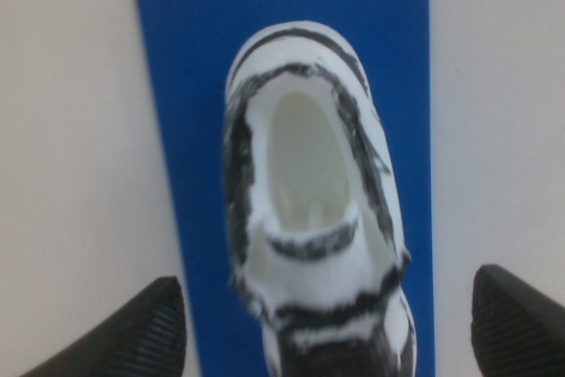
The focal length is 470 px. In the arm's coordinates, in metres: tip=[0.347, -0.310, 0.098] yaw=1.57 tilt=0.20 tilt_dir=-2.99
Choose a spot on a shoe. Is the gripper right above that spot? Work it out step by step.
Shoe: pixel (319, 256)
Spot straight below the gripper: (331, 310)
Error right in the picture ≈ -0.003 m
Error up in the picture ≈ 0.014 m
Picture right, in the arm's axes = (cos(yaw), sin(yaw)) = (cos(1.57), sin(1.57)) = (0.001, 1.000)
Picture up, in the arm's axes = (-sin(yaw), cos(yaw)) = (-1.000, 0.001)
Move = error right × picture right + error up × picture up = -0.003 × (0.001, 1.000) + 0.014 × (-1.000, 0.001) = (-0.014, -0.003) m
New position = tip + move = (0.347, -0.310) + (-0.014, -0.003) = (0.333, -0.313) m
Length of the move = √((-0.014)² + (-0.003)²) = 0.014 m
Lined up (within 0.02 m)? 0.014 < 0.02, so yes
